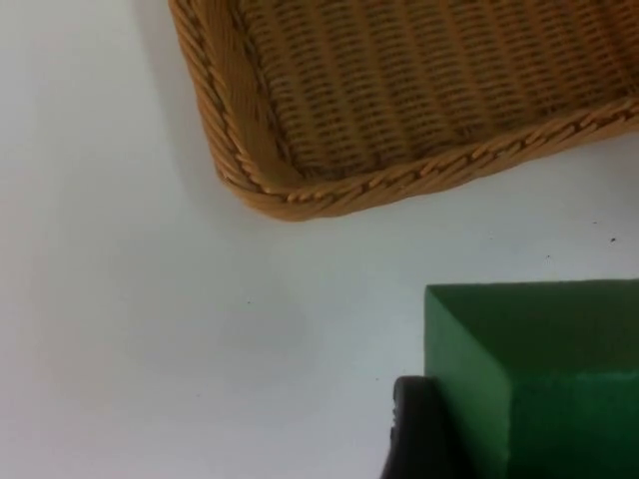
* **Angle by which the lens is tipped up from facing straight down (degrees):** 15
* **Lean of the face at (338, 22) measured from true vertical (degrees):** 89
